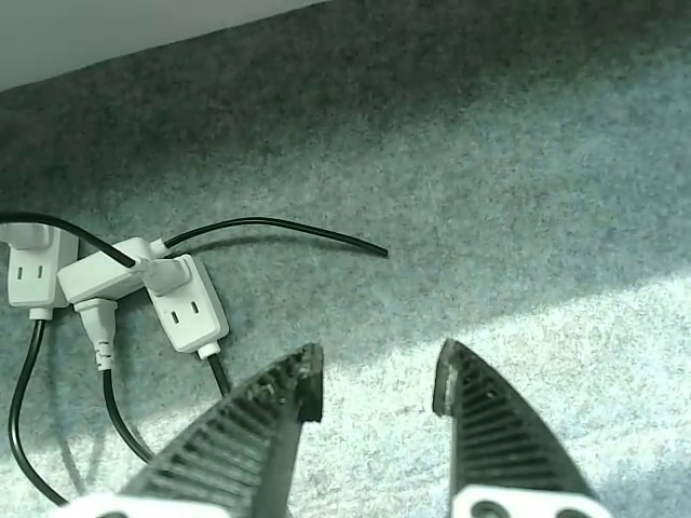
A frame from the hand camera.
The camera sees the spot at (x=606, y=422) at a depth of 25.9 cm.
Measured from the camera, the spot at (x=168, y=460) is 8.9 cm away.
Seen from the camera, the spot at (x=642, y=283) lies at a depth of 27.3 cm.
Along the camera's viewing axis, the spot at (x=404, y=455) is 26.0 cm out.
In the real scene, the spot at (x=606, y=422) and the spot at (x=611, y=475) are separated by 2.6 cm, point to point.
